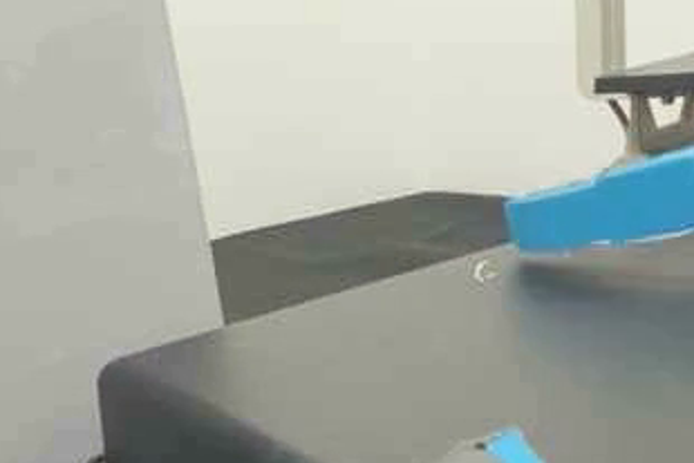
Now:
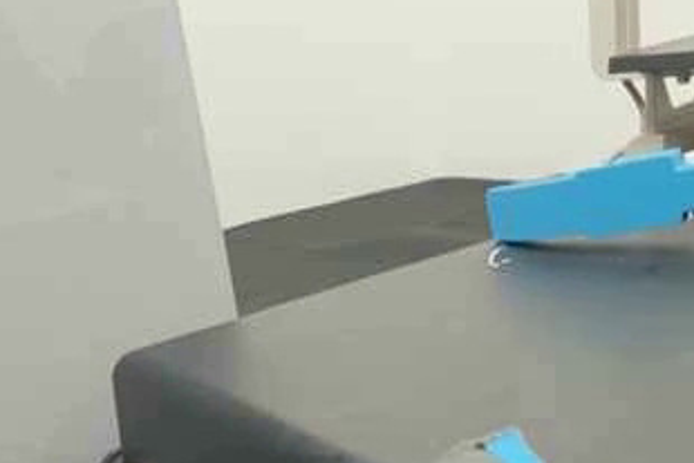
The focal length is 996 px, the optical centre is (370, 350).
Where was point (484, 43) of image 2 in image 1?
[473, 50]
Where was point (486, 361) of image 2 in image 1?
[471, 381]
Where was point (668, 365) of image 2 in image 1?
[649, 391]
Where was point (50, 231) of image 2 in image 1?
[38, 238]
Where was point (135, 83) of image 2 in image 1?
[127, 92]
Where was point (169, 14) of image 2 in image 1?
[162, 24]
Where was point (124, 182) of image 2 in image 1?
[113, 190]
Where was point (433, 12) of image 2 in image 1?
[422, 17]
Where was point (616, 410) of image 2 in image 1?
[598, 436]
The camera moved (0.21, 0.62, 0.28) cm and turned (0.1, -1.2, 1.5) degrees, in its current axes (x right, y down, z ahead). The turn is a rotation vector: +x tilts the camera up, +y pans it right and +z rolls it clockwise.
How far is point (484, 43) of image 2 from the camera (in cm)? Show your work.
Match in image 1: (473, 50)
Lens distortion: small
Corrected for the turn = (473, 50) rotated by (-0.1, 1.2, -1.5) degrees = (486, 48)
Disparity in y = 48 - 43 = 5 px, too small to triangulate
Estimated depth ≈ 124.0 cm
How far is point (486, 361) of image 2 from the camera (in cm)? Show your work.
Match in image 1: (471, 381)
Lens distortion: small
Corrected for the turn = (471, 381) rotated by (-0.1, 1.2, -1.5) degrees = (493, 380)
Disparity in y = 380 - 361 = 19 px
Pixels from centre = 380 - 350 = 30 px
Depth = (focal length · move down - pixels from centre · move ahead) / disparity = (996 · 0.62 - 30 · 0.28) / 19 = (617.52 - 8.4) / 19 = 609.12 / 19 = 32.1 cm
